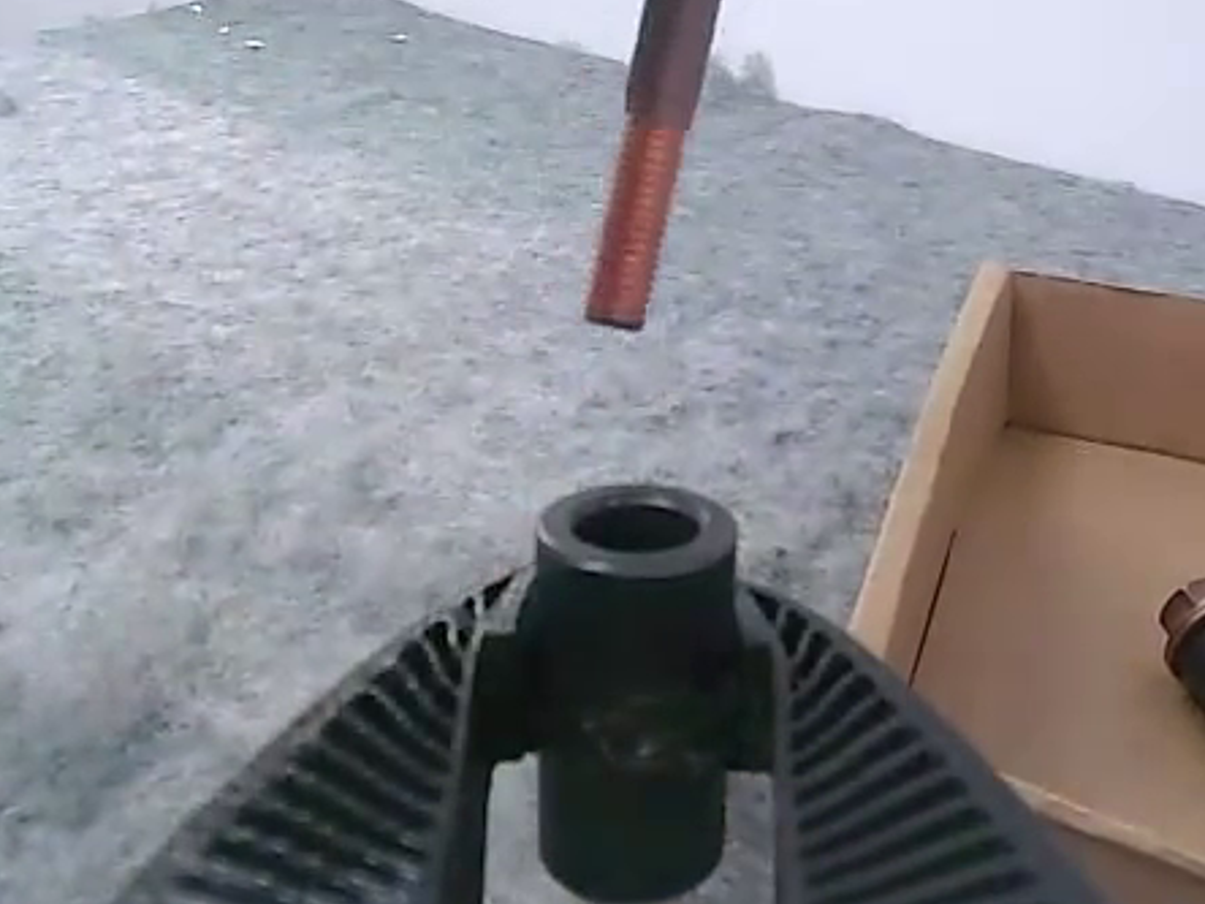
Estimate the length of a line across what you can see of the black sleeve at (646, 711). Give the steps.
Real size ≈ 3.8 cm
Edge pixels: (631, 483), (659, 900)
Apparent size = √((659 − 631)² + (900 − 483)²) = 418 px
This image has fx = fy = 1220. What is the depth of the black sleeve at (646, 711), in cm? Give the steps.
Distance = focal length × real size ÷ apparent size = 1220 × 3.8 ÷ 418 = 11.1 cm
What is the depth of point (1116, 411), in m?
0.293
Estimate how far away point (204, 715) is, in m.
0.206
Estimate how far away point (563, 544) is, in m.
0.108
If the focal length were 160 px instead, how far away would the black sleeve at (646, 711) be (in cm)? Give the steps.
Distance = focal length × real size ÷ apparent size = 160 × 3.8 ÷ 418 = 1.5 cm
